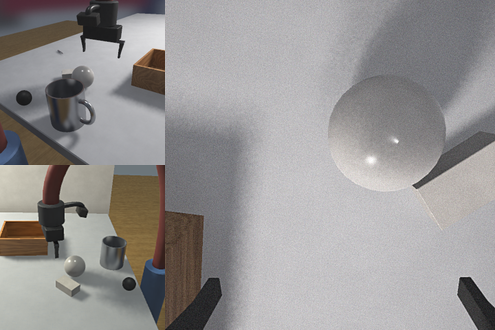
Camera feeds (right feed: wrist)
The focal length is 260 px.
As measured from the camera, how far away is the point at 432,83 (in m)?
0.18

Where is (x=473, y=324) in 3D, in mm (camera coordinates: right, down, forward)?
(127, 141, 231)

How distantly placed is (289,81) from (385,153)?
0.09m

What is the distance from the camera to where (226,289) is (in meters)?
0.21

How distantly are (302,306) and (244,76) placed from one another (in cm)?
18.8

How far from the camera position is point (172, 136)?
0.18 meters

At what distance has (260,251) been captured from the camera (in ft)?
0.68

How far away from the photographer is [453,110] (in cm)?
18.4

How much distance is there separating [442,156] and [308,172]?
0.10m

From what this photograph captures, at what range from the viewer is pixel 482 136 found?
17.8cm

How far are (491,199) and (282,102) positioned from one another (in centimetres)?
15.6

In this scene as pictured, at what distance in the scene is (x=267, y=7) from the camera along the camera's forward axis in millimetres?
165

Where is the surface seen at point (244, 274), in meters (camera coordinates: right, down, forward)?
(-0.069, 0.089, 0.211)

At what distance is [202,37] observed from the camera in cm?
16.8

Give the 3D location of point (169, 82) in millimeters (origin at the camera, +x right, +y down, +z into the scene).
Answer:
(-107, -55, 174)

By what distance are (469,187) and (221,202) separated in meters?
0.18

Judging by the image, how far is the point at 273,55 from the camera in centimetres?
17.2
